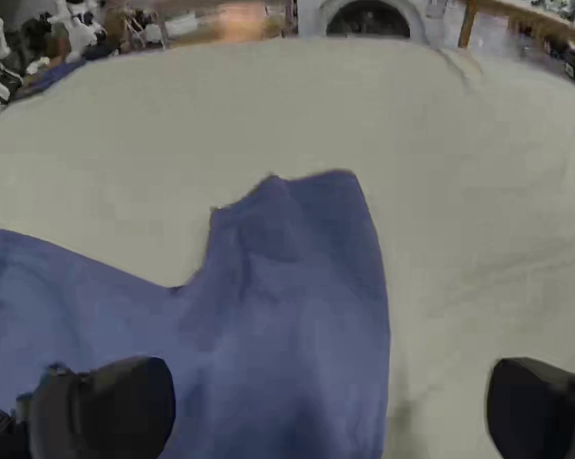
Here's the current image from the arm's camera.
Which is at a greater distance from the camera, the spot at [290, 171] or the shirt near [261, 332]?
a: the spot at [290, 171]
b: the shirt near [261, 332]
a
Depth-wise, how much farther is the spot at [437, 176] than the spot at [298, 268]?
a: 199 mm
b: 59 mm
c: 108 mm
b
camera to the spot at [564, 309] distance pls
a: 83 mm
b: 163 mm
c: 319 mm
b
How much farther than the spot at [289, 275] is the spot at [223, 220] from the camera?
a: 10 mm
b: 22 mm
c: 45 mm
c
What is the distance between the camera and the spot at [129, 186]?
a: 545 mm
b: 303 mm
b
